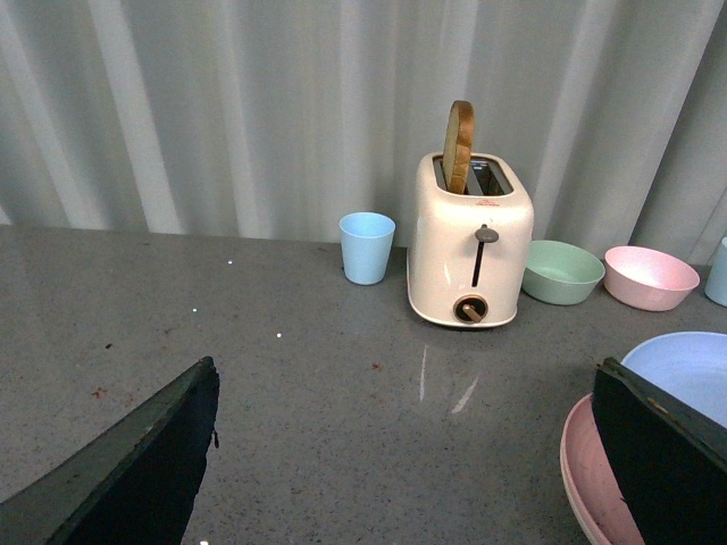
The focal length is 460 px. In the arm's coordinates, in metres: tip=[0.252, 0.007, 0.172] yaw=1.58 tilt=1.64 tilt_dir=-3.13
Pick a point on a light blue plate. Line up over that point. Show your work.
Light blue plate: pixel (688, 363)
Going straight down, the gripper lands: below the image
Gap right in the image ≈ 0.302 m
Gap up in the image ≈ 0.262 m
Image right, in the arm's axes = (cos(yaw), sin(yaw)) = (cos(1.58), sin(1.58)) = (-0.009, 1.000)
Image up, in the arm's axes = (-sin(yaw), cos(yaw)) = (-1.000, -0.009)
Move = gap right × image right + gap up × image up = 0.302 × (-0.009, 1.000) + 0.262 × (-1.000, -0.009) = (-0.265, 0.300) m
Goal = tip + move = (0.252, 0.007) + (-0.265, 0.300) = (-0.013, 0.307) m
Distance to move = √((-0.265)² + 0.300²) = 0.400 m
Lined up before the move (within 0.02 m)? 0.400 ≥ 0.02, so no
